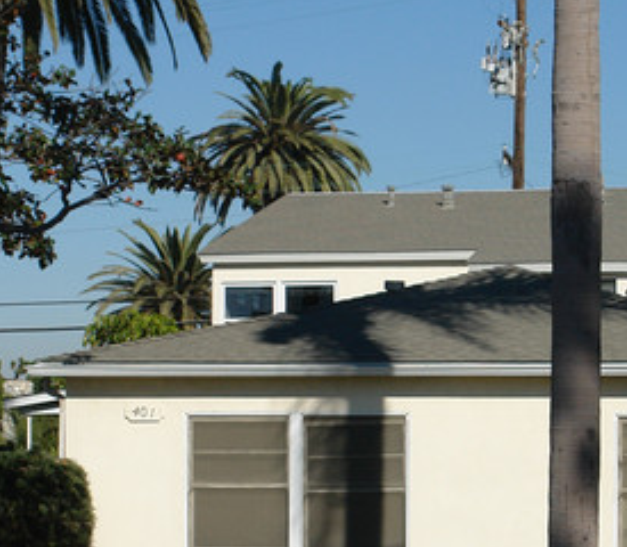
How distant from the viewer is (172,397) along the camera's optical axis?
2010cm

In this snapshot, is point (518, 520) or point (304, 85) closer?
point (518, 520)

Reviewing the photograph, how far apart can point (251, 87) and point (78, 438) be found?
132 ft

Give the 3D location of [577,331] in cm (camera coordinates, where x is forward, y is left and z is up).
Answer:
(1432, -217, -48)

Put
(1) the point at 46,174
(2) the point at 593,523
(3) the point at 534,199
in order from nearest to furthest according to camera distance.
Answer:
(2) the point at 593,523 < (1) the point at 46,174 < (3) the point at 534,199

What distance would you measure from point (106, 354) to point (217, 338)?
1.43m

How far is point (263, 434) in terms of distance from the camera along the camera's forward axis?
1980cm

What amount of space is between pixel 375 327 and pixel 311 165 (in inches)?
1537

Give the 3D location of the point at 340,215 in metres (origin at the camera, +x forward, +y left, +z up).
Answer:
(42.24, -0.66, 1.39)

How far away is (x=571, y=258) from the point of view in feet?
47.4

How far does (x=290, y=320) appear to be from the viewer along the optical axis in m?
22.1

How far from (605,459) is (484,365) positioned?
1652 mm

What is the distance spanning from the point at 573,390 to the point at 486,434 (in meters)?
4.86

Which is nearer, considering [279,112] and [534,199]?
[534,199]

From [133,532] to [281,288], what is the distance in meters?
20.1

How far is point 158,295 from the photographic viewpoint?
60921mm

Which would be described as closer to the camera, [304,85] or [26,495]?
[26,495]

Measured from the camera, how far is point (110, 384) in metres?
20.2

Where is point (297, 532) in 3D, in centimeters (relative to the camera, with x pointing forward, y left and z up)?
(1950, 18, -288)

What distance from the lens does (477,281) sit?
2333 cm

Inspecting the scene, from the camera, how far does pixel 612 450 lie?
61.1ft

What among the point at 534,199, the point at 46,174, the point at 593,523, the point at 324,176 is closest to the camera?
the point at 593,523

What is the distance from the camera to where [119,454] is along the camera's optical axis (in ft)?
66.2
